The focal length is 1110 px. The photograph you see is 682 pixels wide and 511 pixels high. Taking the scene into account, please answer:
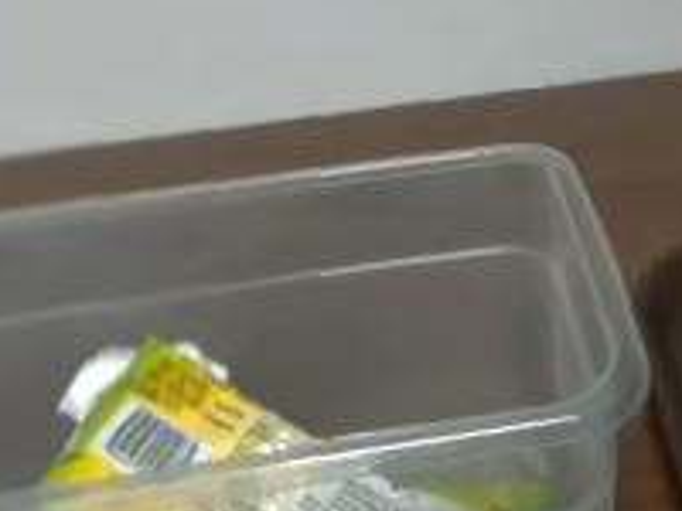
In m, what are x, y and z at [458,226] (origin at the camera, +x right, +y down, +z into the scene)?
(0.037, -0.009, 0.343)

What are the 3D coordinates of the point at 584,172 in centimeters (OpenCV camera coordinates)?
(11.8, -4.0, 52.4)

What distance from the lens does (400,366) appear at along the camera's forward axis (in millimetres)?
369

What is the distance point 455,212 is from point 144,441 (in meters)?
0.11

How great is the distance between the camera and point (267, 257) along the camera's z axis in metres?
0.35

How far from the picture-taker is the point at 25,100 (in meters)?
0.64

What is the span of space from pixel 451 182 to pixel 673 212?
17.8cm

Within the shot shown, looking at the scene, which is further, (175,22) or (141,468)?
(175,22)

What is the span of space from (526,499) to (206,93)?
42.4 centimetres

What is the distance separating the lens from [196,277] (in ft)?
1.17

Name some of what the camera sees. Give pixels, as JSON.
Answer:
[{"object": "tub", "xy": [591, 318]}]

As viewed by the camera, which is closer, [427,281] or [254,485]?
[254,485]

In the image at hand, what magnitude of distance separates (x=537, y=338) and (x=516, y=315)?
0.01m

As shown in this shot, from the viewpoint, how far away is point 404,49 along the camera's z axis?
610 millimetres

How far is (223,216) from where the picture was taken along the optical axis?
347mm

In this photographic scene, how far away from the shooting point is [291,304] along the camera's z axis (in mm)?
358

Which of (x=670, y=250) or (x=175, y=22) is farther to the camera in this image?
(x=175, y=22)

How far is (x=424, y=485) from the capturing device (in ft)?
0.79
